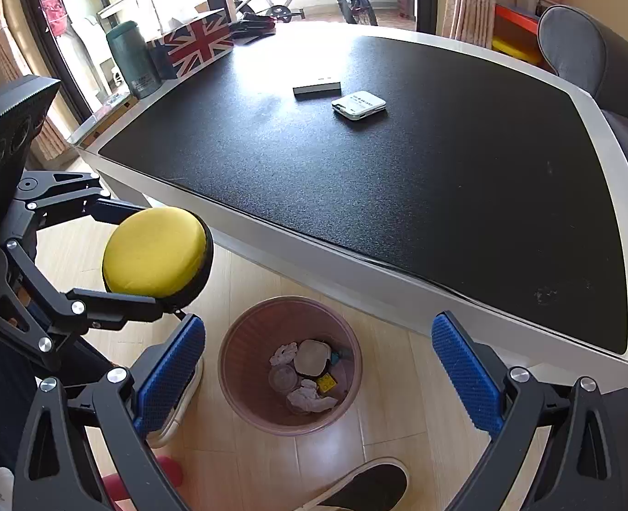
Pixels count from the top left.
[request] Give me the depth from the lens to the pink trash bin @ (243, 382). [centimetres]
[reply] 43cm
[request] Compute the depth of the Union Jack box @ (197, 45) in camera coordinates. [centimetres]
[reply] 40cm
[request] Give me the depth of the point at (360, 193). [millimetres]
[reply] 198mm
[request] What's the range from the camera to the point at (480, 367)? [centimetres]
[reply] 7cm
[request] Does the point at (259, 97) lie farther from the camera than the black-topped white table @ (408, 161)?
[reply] yep
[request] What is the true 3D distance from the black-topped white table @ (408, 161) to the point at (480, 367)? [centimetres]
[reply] 18cm
